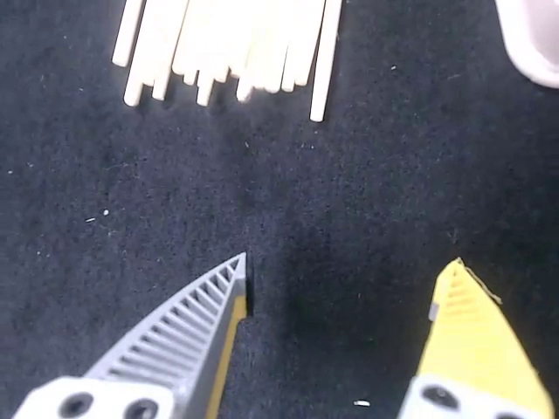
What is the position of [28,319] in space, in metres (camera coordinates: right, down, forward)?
(-0.098, 0.046, 0.162)

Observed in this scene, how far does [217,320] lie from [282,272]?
0.149 feet

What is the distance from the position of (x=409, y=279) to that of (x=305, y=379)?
49mm

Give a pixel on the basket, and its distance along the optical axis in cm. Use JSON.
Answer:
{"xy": [533, 43], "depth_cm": 13.0}

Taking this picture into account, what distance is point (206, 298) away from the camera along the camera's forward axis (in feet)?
0.35

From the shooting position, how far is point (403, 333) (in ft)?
0.43

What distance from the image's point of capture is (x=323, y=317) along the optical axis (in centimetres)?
13.7

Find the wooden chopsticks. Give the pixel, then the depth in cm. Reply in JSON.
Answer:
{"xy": [228, 43], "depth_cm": 15.2}

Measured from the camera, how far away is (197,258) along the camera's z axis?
149mm

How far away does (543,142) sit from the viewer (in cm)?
12.9

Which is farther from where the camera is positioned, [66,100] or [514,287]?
[66,100]

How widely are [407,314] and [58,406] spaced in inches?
4.06

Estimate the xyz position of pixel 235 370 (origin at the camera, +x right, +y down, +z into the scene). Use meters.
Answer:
(-0.012, 0.059, 0.141)

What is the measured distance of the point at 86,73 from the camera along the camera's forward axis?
0.556 ft

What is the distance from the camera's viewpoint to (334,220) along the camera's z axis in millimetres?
140

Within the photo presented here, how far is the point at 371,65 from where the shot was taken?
0.14 meters

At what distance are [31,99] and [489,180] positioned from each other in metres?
0.19

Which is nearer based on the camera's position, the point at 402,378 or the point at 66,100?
the point at 402,378
